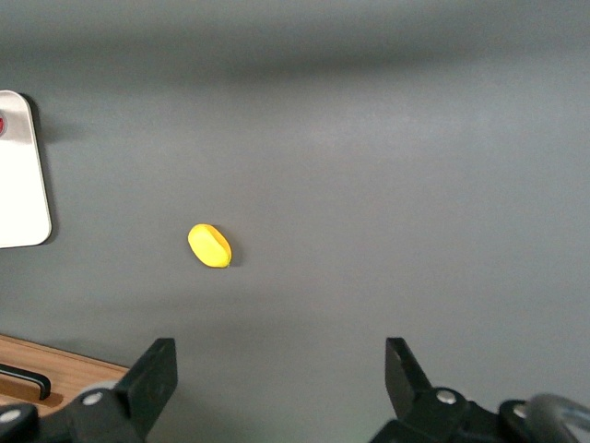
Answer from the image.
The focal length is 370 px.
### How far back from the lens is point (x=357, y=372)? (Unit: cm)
~64.7 cm

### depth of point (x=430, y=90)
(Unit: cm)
~56.5 cm

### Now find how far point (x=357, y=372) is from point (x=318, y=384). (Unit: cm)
~7.2 cm

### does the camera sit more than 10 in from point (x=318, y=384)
Yep

